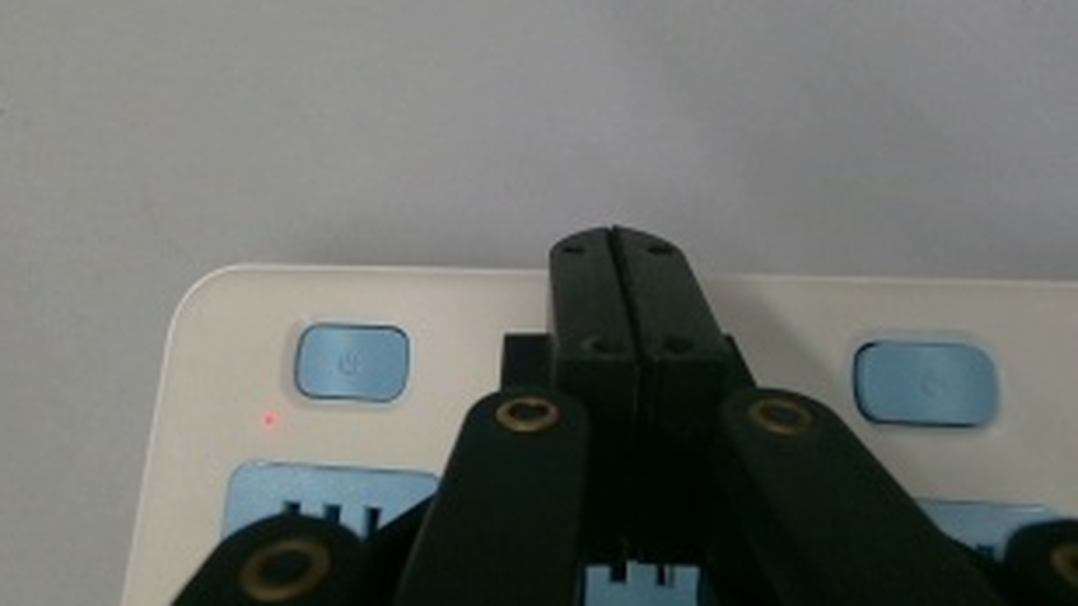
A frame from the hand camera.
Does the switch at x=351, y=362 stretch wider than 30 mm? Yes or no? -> No.
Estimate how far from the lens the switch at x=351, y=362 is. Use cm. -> 12
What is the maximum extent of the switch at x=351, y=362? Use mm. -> 18
